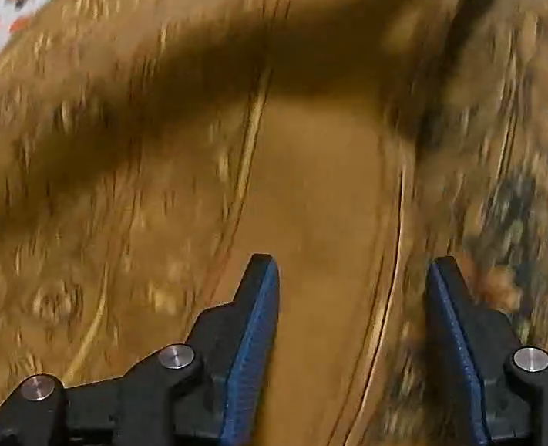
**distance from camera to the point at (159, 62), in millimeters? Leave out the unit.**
153

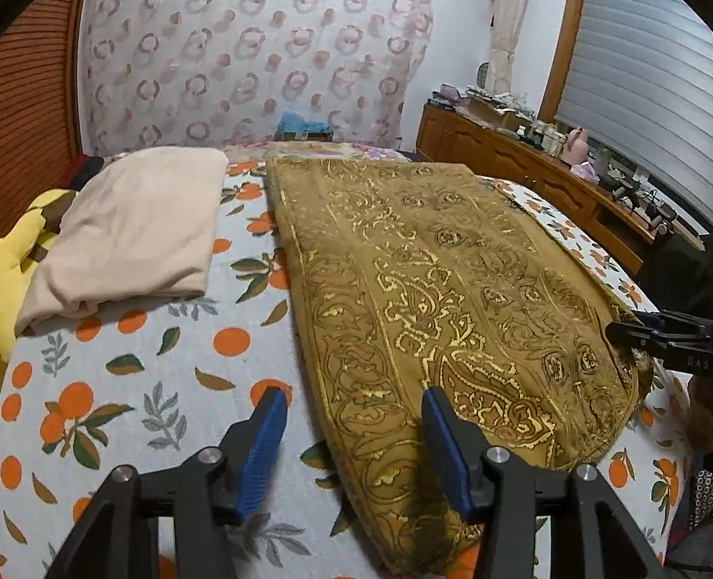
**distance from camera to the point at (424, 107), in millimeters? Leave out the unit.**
2057

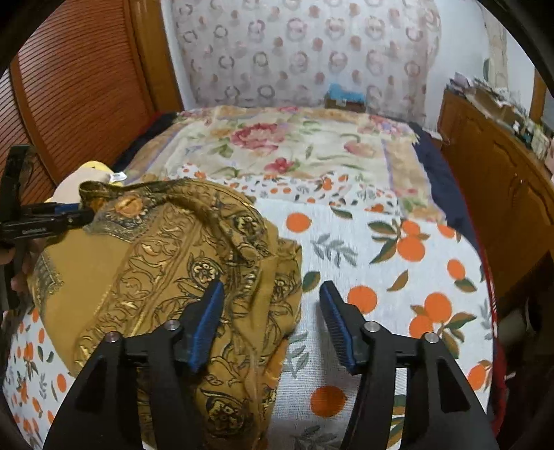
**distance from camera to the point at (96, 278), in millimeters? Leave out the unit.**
130

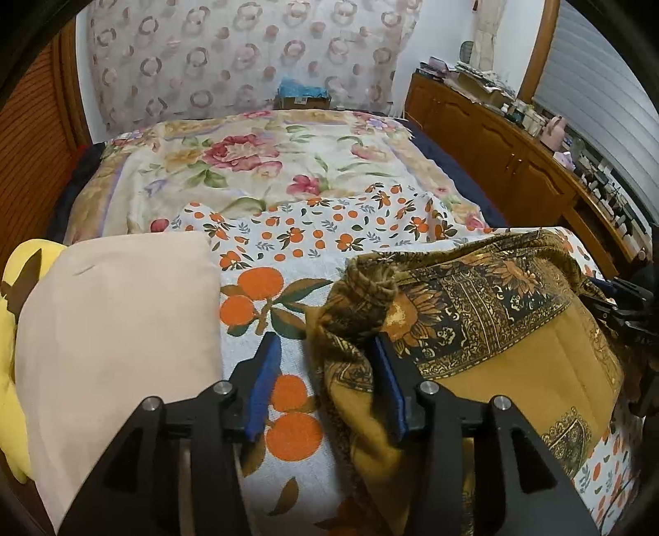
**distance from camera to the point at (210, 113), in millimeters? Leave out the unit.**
1338

